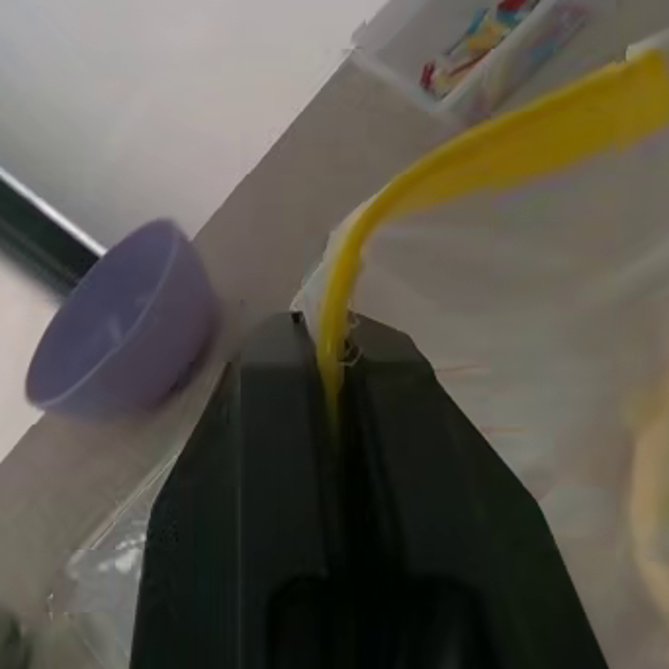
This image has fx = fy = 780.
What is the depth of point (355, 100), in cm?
53.1
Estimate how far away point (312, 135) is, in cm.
55.3
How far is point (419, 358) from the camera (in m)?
0.08
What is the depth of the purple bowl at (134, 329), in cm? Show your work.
Real size ≈ 12.7 cm
Edge pixels: (64, 416), (198, 253)
Apparent size = √((198 − 64)² + (416 − 253)²) = 211 px
Distance from the camera = focal length × real size / apparent size = 780 × 12.7 / 211 = 46.9 cm
